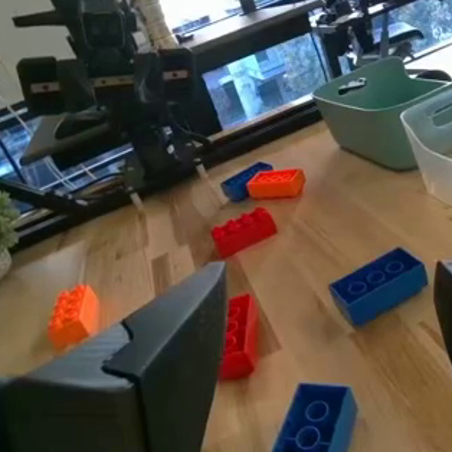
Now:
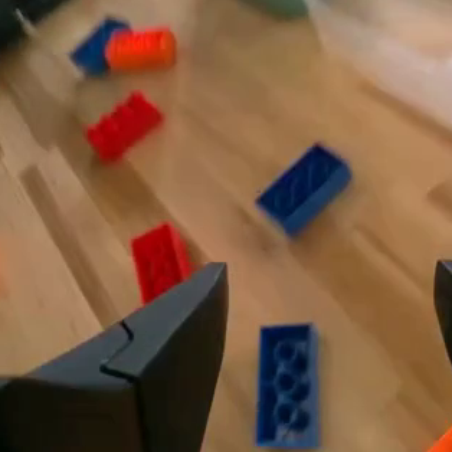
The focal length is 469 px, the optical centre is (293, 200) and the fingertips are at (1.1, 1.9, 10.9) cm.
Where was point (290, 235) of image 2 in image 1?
[355, 324]
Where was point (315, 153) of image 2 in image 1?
[395, 253]
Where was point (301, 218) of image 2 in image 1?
[369, 308]
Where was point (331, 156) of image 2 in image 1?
[410, 256]
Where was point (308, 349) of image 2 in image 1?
[340, 412]
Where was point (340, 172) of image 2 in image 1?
[415, 272]
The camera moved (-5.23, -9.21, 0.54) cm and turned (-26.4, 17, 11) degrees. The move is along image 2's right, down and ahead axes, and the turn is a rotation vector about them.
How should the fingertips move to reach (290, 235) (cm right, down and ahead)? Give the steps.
Same point in image 1: (355, 324)
Lens distortion: small
Without the rotation = (355, 324) rotated by (26.4, -17, -11) degrees = (214, 103)
Disparity in y = 103 − 235 = -132 px
Pixels from centre = 103 − 200 = -97 px
Depth = (focal length × move down − pixels from centre × move ahead) ÷ disparity = (469 × (-9.21) − (-97) × 0.54) ÷ (-132) = (-4319.49 − (-52.38)) ÷ (-132) = -4267.11 ÷ (-132) = 32.3 cm
Right of the camera = (x − centre x) × depth ÷ focal length = (290 − 293) × 32.3 ÷ 469 = -0.2 cm
Down from the camera = (y − centre y) × depth ÷ focal length = (235 − 200) × 32.3 ÷ 469 = 2.4 cm
Offset = (right, down, depth) − fingertips = (-0.2, 2.4, 32.3) − (1.1, 1.9, 10.9) = (-1.3, 0.5, 21.4) cm
Between the fingers? no
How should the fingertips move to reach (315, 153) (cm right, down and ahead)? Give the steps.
Same point in image 1: (395, 253)
Lens distortion: small
Without the rotation = (395, 253) rotated by (26.4, -17, -11) degrees = (241, 23)
Disparity in y = 23 − 153 = -130 px
Pixels from centre = 23 − 200 = -177 px
Depth = (focal length × move down − pixels from centre × move ahead) ÷ disparity = (469 × (-9.21) − (-177) × 0.54) ÷ (-130) = (-4319.49 − (-95.58)) ÷ (-130) = -4223.91 ÷ (-130) = 32.5 cm
Right of the camera = (x − centre x) × depth ÷ focal length = (315 − 293) × 32.5 ÷ 469 = 1.5 cm
Down from the camera = (y − centre y) × depth ÷ focal length = (153 − 200) × 32.5 ÷ 469 = -3.3 cm
Offset = (right, down, depth) − fingertips = (1.5, -3.3, 32.5) − (1.1, 1.9, 10.9) = (0.4, -5.2, 21.6) cm
Between the fingers? no
